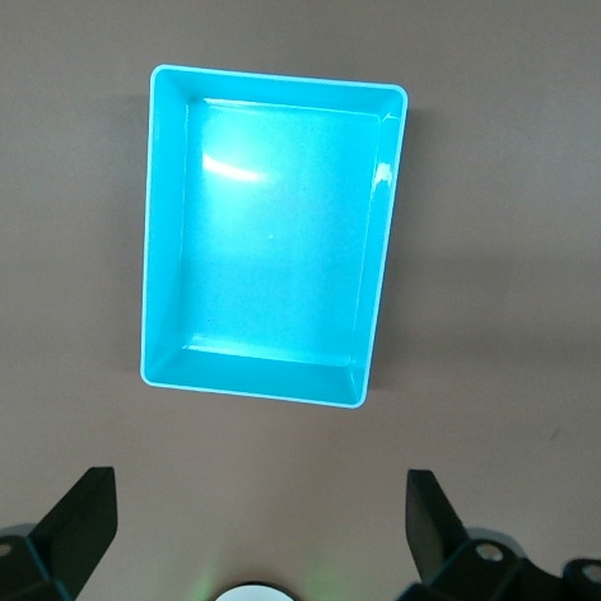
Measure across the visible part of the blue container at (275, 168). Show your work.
Physical size: about 32.3 cm
Opposite edges: (252, 395), (280, 76)
Size in the image = sqrt((280 - 252)^2 + (395 - 76)^2) = 320 px
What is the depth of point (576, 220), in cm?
56.6
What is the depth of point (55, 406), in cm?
65.2
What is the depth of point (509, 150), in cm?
55.3
